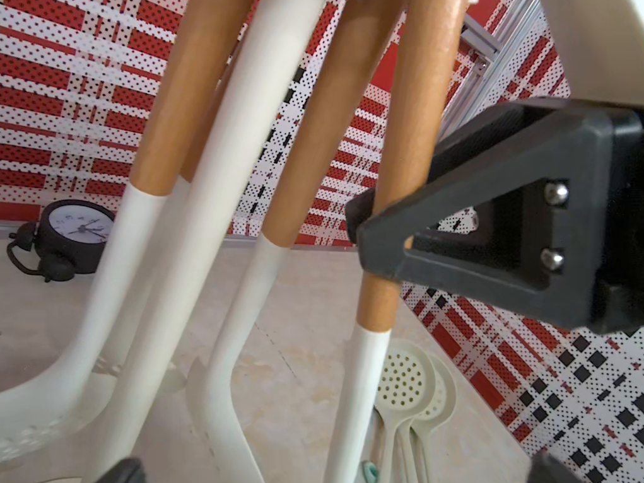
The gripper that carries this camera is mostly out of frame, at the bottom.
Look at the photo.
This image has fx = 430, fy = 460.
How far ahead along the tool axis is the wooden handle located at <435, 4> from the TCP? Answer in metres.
0.083 metres
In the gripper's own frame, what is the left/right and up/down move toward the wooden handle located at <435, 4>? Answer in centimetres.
right 3.1 centimetres, then up 8.9 centimetres
